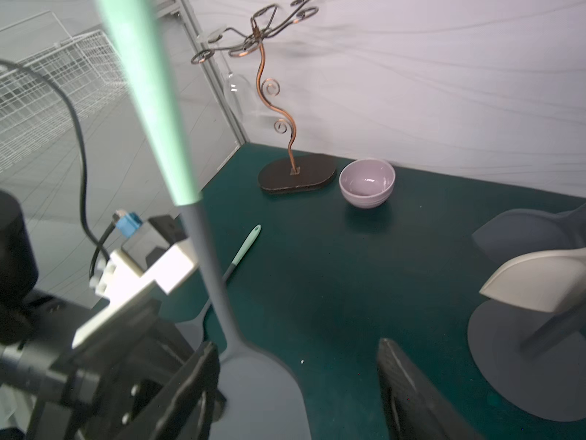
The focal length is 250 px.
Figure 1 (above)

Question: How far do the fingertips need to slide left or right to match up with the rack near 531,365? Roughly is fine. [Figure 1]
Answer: Roughly 12 inches right.

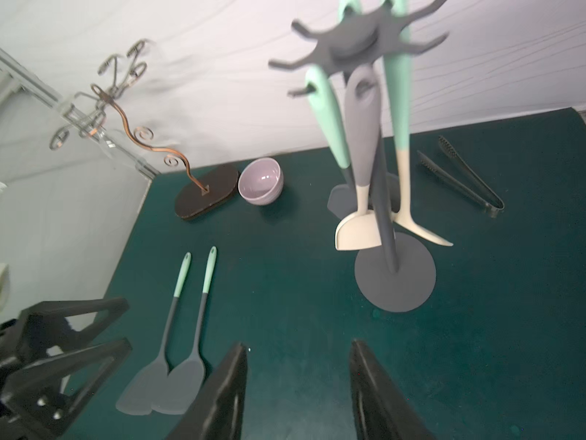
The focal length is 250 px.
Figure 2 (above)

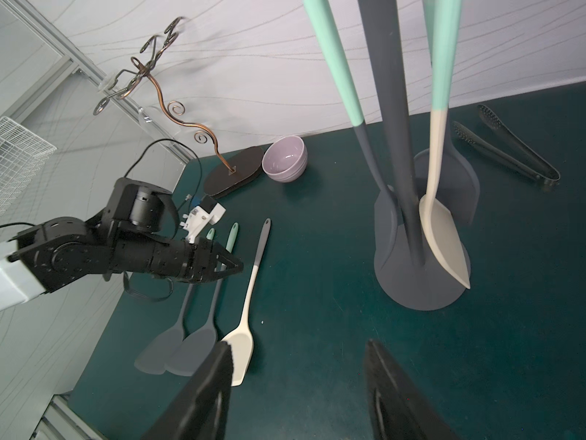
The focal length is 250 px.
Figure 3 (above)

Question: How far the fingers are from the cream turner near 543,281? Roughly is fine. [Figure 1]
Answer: Approximately 12 inches.

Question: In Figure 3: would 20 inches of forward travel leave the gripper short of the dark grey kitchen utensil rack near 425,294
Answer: no

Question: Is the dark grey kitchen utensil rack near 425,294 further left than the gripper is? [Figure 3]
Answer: no

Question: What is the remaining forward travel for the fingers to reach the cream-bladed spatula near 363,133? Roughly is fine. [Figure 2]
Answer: 5 inches forward.

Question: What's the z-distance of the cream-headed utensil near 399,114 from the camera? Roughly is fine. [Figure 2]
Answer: Roughly 8 inches.

